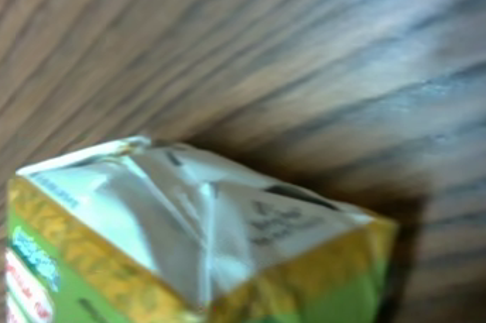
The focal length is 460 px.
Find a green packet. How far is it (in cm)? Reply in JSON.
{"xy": [194, 275], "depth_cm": 5.9}
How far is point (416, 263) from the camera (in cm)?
8.5
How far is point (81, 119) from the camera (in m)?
0.12
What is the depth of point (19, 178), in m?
0.08
